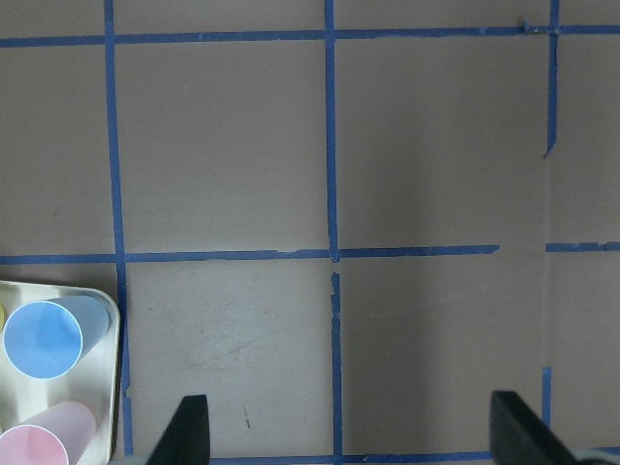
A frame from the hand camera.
Can you tell how far the spot at <229, 435> is from the camera?
approximately 0.528 m
Quick check: how far is the spot at <373, 176> from the spot at <336, 350>?
approximately 0.201 m
camera to the spot at <470, 20> distance pls
approximately 0.502 m
From the camera, how far is the spot at <257, 430>?
approximately 0.528 m
